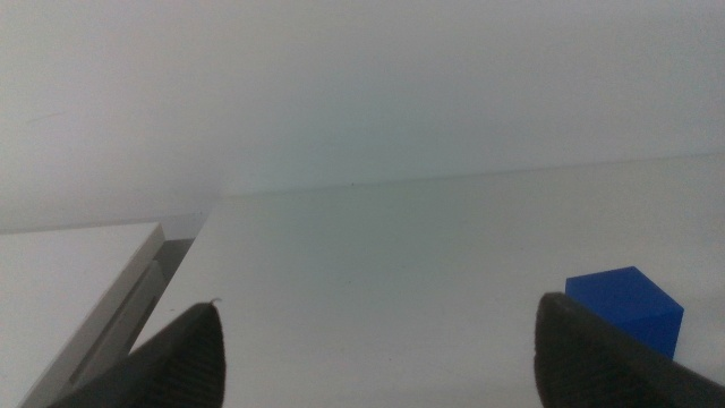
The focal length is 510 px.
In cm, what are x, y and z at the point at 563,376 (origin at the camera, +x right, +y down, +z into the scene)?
(4.1, 3.5, 10.4)

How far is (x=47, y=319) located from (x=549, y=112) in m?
0.563

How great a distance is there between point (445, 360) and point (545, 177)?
331 mm

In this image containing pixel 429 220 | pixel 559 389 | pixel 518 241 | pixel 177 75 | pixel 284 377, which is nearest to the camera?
pixel 559 389

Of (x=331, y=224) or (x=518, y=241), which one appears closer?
(x=518, y=241)

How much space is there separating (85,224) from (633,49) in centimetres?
70.1

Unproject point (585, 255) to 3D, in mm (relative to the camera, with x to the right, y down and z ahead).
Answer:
(201, 46, 466)

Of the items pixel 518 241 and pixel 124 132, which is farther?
pixel 124 132

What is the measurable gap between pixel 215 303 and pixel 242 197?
8.70 inches

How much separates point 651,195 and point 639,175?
0.054 meters

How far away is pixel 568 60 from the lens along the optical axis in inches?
22.91

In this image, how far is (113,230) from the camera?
1.958 ft

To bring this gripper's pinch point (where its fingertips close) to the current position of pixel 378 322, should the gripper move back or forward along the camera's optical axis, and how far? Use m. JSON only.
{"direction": "forward", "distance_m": 0.290}

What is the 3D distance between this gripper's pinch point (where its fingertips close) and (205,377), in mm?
39

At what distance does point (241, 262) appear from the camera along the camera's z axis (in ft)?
1.682

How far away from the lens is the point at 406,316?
1.350ft

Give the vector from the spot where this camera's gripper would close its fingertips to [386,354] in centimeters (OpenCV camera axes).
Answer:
(1.4, 7.9, 25.8)

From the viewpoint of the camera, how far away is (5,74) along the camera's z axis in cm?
58.4

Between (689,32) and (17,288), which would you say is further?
(689,32)

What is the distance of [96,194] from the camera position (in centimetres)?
65.5

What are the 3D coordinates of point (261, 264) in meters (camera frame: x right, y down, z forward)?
(-0.099, 0.059, 0.505)

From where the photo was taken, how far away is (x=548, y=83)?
0.593 meters

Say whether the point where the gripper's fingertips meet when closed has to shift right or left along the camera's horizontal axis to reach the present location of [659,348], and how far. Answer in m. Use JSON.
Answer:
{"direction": "right", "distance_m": 0.184}

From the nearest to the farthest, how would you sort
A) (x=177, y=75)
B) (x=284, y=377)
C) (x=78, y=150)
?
1. (x=284, y=377)
2. (x=177, y=75)
3. (x=78, y=150)

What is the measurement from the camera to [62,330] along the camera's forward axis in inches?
17.12

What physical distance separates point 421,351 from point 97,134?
0.476 metres

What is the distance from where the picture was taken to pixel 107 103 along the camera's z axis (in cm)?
60.2
